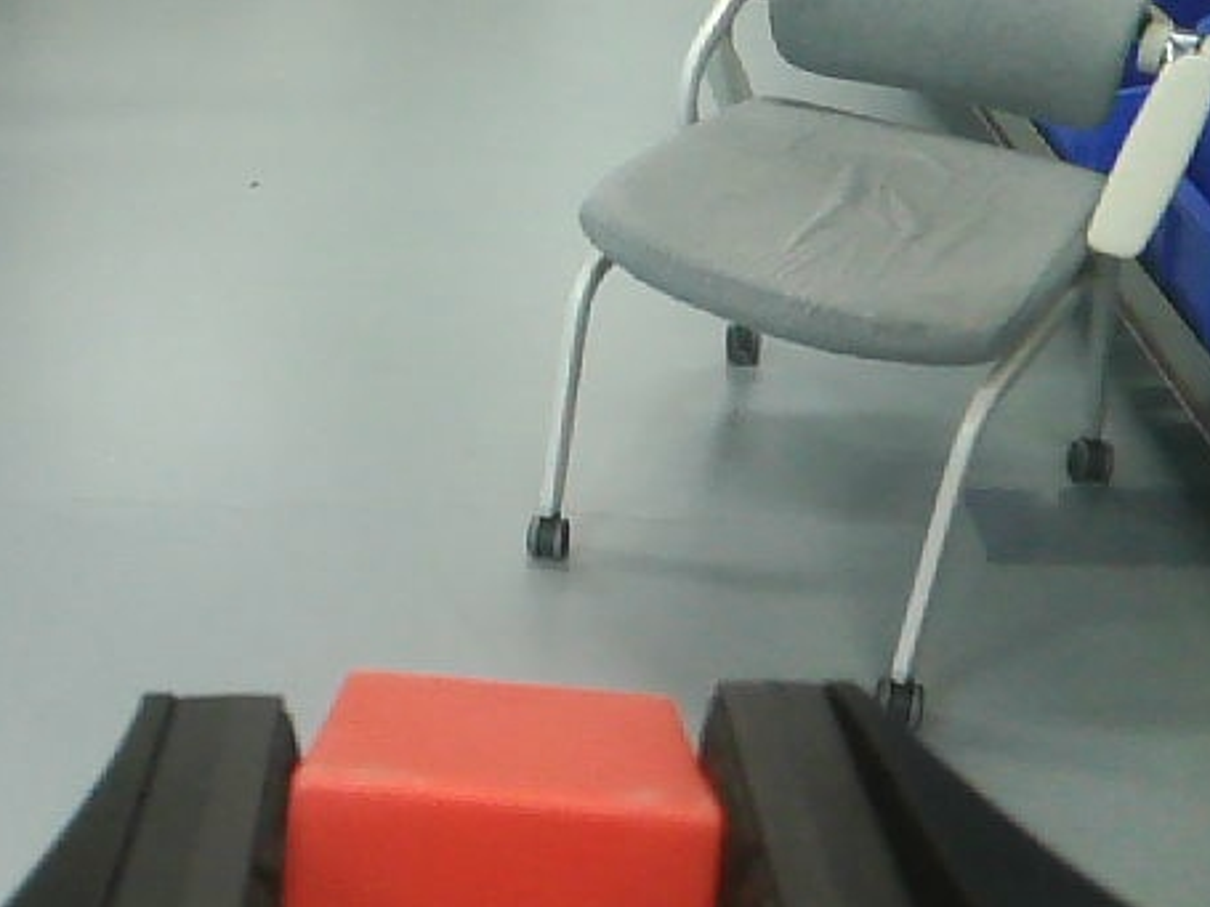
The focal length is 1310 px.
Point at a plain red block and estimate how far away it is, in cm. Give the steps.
Pixel: (506, 844)
Edges: (285, 886), (713, 898)
Size in pixels = √((713 - 285)² + (898 - 886)²) = 428 px
True size ≈ 3.2 cm
Distance = focal length · true size / size in pixels = 1310 · 3.2 / 428 = 9.8 cm
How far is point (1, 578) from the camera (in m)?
1.533
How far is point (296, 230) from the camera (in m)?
2.127
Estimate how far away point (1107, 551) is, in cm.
146.3
